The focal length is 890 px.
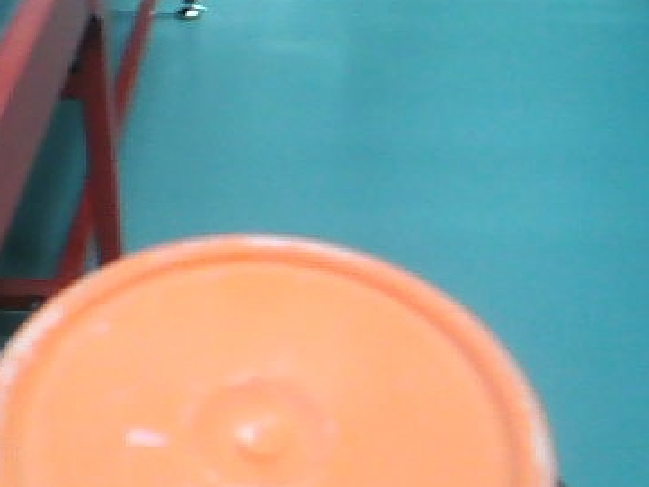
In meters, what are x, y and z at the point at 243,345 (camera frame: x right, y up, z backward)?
(-0.008, -0.011, -0.092)

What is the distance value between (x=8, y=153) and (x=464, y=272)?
3.823ft

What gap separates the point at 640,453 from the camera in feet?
4.778

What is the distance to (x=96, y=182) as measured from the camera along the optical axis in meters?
1.333

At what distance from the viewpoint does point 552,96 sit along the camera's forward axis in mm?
2306

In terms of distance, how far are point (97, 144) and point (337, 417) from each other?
1.250 metres

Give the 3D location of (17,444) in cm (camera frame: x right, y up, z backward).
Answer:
(-2.9, -1.9, -8.2)

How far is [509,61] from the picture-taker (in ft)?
7.972

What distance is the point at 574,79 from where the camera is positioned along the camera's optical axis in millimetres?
2370

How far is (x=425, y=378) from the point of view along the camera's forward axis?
9.2 cm

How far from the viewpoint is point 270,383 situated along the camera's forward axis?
90mm

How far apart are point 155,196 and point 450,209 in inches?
24.66

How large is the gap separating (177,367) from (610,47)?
2606 mm

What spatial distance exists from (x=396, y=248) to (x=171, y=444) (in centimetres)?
172.3

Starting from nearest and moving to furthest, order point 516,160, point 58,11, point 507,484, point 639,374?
point 507,484 → point 58,11 → point 639,374 → point 516,160

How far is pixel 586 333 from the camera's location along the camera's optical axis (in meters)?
1.657

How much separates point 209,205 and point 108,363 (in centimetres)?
179.5

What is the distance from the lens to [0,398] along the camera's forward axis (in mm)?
86

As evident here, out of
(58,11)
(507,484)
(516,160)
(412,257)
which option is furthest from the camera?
(516,160)

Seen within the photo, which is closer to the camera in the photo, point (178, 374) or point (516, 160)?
point (178, 374)

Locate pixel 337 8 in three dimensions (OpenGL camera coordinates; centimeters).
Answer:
(3.6, 69.6, -263.8)

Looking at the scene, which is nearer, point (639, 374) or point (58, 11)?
point (58, 11)

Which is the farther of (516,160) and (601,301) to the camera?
(516,160)
